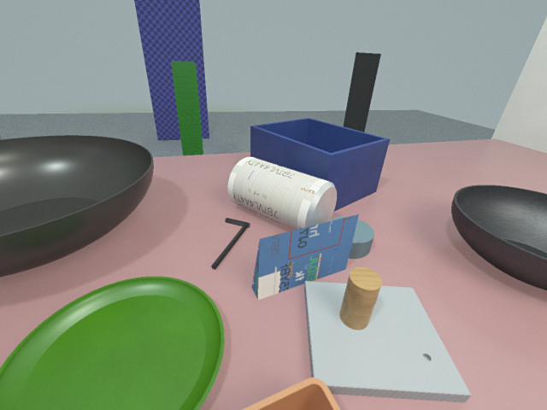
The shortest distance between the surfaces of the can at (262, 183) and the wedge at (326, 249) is 1.3 inches.
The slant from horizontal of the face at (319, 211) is 89°.
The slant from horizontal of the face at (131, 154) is 72°.
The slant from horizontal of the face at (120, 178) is 42°.
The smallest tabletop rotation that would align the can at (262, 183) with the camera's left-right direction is 37°.
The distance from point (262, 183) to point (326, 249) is 4.3 inches.
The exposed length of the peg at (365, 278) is 1.6 inches.
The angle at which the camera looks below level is 30°.
